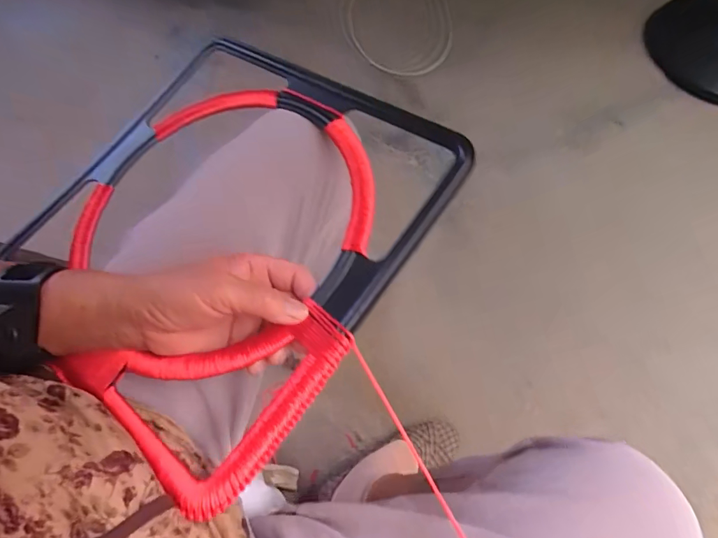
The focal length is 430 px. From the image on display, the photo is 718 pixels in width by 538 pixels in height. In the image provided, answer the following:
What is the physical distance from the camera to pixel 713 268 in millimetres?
834

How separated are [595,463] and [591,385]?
565 mm

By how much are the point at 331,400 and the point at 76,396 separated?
1.899ft

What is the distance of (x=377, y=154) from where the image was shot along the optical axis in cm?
105.4

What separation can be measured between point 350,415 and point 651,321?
59.2cm

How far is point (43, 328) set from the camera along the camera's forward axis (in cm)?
30.0

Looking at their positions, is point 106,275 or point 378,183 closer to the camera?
point 106,275

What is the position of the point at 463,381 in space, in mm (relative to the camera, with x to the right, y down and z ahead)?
(218, 234, 907)

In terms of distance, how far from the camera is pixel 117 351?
332mm

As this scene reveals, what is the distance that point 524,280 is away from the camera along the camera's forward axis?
865 mm

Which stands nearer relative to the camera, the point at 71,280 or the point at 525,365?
the point at 71,280

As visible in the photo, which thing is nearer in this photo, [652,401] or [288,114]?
[288,114]

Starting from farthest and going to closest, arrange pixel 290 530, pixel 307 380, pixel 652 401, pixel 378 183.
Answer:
pixel 378 183, pixel 652 401, pixel 290 530, pixel 307 380

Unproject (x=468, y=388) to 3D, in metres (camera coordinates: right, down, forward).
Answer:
(0.227, 0.247, 0.903)

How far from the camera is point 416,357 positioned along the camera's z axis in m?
0.927

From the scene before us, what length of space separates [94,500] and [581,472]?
321 millimetres

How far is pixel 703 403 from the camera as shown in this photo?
0.761 meters

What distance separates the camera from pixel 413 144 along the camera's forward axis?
1.022 metres

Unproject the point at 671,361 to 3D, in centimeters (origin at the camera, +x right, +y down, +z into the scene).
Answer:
(56.8, 16.8, 78.6)

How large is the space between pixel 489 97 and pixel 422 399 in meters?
0.955

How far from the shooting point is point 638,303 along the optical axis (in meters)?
0.827

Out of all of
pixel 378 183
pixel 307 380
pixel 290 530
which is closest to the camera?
pixel 307 380

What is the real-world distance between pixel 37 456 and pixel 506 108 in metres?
1.474
